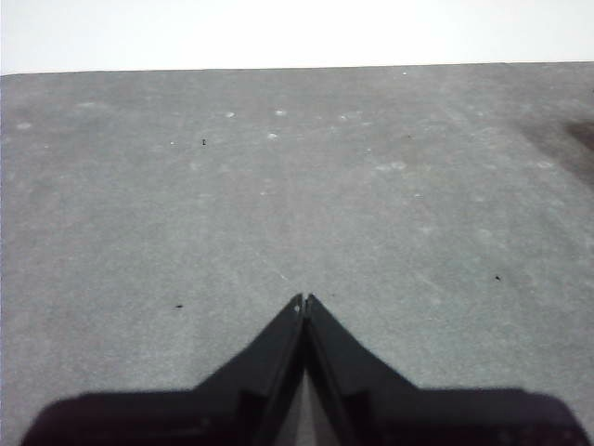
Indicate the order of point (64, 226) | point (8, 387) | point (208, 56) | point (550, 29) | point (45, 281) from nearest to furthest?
point (8, 387) → point (45, 281) → point (64, 226) → point (208, 56) → point (550, 29)

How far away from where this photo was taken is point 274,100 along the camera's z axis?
566 millimetres

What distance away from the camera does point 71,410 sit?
0.05 metres

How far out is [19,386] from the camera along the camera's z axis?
0.724ft

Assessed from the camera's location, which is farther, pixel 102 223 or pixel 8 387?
pixel 102 223

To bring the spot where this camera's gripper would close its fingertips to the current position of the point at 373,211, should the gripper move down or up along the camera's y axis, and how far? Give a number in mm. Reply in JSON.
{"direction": "up", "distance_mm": 37}

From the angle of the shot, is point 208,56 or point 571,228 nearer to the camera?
point 571,228

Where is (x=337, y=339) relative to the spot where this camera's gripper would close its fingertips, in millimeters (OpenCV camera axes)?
(8, 0, -33)

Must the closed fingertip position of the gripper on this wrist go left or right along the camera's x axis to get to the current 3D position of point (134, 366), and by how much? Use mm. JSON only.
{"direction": "left", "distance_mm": 93}

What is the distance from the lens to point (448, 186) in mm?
395

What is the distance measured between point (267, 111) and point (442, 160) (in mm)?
228

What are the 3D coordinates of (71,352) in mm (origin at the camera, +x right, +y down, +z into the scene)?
(-131, 73, 239)

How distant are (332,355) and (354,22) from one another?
66.5cm

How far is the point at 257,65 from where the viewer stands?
2.222 ft

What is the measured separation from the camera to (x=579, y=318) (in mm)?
267

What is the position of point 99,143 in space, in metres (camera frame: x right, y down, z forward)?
(-0.217, -0.085, 0.450)

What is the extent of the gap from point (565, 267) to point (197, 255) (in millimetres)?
267

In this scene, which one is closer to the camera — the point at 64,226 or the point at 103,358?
the point at 103,358

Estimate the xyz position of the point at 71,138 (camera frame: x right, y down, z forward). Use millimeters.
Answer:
(-250, -91, 457)

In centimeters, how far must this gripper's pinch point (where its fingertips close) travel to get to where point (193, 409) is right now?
8.0

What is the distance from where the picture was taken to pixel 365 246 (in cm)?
32.0

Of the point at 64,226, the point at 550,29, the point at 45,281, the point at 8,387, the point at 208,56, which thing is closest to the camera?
the point at 8,387

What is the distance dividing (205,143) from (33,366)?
11.18 inches

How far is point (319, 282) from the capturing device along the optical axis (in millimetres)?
288

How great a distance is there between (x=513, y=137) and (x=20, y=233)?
493mm

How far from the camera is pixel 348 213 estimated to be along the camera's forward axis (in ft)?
1.17

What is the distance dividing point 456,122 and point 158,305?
0.41m
